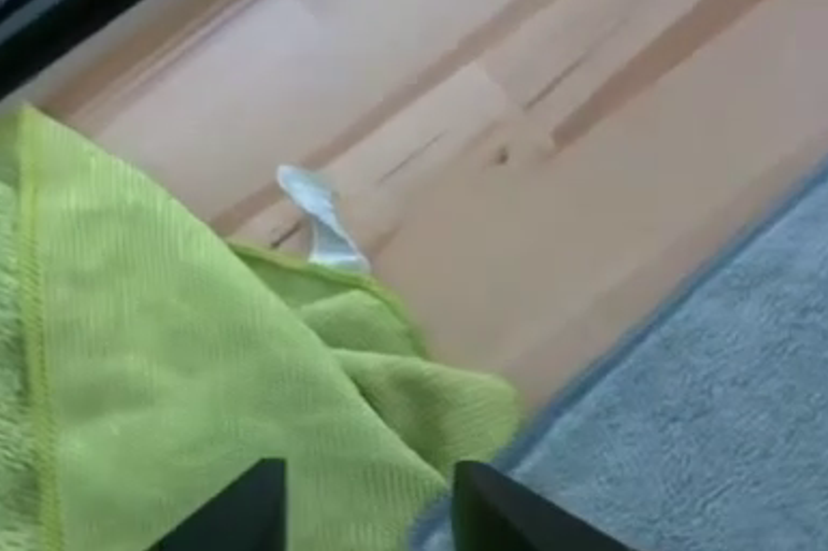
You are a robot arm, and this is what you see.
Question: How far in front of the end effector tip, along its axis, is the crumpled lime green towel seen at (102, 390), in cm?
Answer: 8 cm

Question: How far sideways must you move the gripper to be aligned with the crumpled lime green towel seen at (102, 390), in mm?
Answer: left by 68 mm

